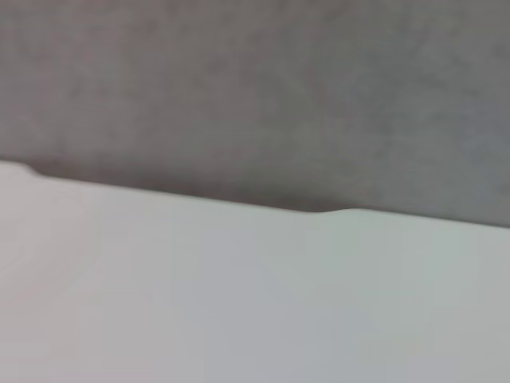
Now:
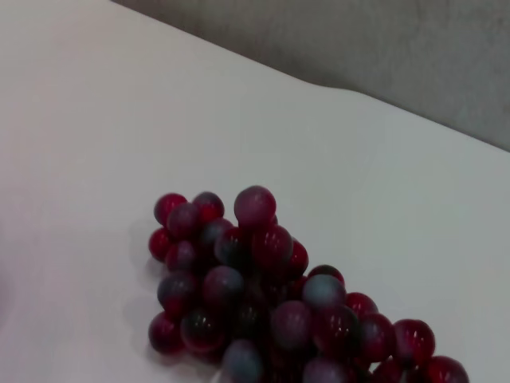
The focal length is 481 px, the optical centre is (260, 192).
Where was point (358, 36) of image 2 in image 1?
[340, 164]
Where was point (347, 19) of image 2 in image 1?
[326, 153]
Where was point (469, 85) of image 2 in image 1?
[458, 182]
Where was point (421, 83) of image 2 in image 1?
[412, 190]
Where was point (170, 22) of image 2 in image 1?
[169, 193]
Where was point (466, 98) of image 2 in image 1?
[459, 194]
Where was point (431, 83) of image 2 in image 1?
[421, 188]
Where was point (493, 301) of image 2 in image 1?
out of view
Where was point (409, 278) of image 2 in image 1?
out of view
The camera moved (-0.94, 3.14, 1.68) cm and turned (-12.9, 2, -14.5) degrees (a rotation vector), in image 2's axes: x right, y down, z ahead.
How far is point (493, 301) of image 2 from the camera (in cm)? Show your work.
In image 1: out of view, so can't triangulate
Depth by eye ≈ 29.9 cm
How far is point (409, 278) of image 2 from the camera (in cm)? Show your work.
In image 1: out of view, so can't triangulate
Depth by eye ≈ 29.6 cm
